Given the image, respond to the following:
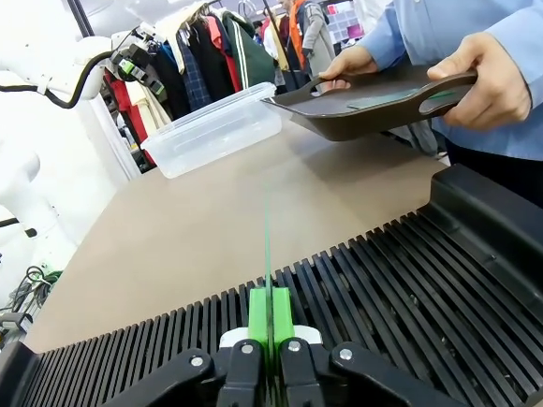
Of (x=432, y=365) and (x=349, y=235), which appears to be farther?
(x=349, y=235)

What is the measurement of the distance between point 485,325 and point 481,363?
0.088 ft

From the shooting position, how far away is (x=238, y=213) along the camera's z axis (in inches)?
17.63

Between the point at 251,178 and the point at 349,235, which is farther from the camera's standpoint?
the point at 251,178

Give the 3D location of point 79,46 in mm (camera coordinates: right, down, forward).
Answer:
(-522, -435, 752)

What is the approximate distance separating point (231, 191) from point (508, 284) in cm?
42.8

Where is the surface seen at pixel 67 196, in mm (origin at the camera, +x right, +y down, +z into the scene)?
(-1252, -49, 1829)

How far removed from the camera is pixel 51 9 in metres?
1.582

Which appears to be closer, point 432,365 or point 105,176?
point 432,365

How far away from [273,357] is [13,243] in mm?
1607

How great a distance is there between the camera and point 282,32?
11.287 feet

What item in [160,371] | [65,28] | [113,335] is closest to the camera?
[160,371]

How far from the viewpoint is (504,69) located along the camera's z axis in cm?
22.5

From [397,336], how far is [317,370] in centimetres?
9.3

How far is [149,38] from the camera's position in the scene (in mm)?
748

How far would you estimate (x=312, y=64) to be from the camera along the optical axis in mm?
3078

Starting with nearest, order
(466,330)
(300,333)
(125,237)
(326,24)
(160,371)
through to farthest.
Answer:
(160,371)
(300,333)
(466,330)
(125,237)
(326,24)

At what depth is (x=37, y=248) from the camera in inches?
31.25

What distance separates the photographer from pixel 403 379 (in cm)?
8.2

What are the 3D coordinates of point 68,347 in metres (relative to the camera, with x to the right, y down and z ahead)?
(-0.198, 0.139, 0.268)

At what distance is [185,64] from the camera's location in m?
1.732

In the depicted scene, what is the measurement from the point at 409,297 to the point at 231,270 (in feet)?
0.610

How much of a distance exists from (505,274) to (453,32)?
333mm
